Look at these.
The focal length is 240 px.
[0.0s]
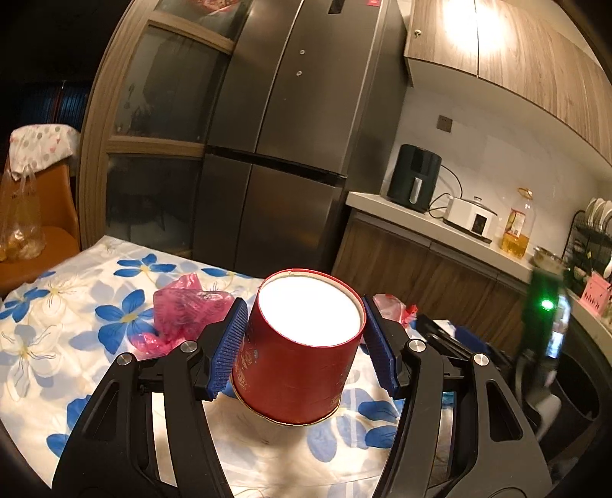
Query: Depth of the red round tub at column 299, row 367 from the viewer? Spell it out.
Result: Eighty-two millimetres
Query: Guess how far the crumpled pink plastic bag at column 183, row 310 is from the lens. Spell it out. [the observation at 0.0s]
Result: One hundred seventy-five millimetres
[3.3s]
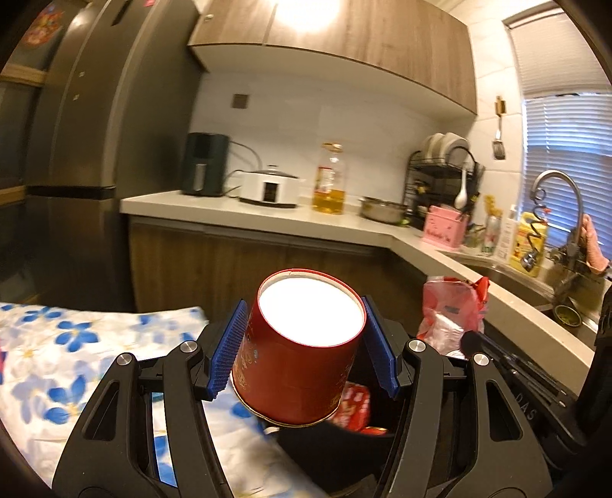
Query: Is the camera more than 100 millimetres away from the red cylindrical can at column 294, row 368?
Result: No
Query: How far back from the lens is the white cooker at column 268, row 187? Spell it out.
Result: Nine hundred eighteen millimetres
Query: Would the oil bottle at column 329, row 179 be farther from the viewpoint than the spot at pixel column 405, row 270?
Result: Yes
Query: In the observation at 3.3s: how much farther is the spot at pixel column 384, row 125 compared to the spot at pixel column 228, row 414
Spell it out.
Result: Nine hundred seventy-seven millimetres
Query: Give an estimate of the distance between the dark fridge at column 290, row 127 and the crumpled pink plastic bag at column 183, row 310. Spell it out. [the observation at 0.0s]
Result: Seven hundred thirty-two millimetres
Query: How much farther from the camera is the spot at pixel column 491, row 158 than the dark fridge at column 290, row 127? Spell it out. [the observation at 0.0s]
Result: One hundred seventy-five millimetres
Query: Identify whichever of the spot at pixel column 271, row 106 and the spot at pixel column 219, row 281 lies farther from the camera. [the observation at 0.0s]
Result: The spot at pixel column 271, row 106
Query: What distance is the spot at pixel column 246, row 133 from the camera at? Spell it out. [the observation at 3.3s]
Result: One thousand one hundred forty-two millimetres
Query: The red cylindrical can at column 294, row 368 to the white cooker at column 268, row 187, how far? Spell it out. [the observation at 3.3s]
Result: Eight hundred ninety-two millimetres
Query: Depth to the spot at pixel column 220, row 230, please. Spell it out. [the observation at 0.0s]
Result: Nine hundred ninety-seven millimetres
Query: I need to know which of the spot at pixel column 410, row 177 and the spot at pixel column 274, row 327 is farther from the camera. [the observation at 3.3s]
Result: The spot at pixel column 410, row 177
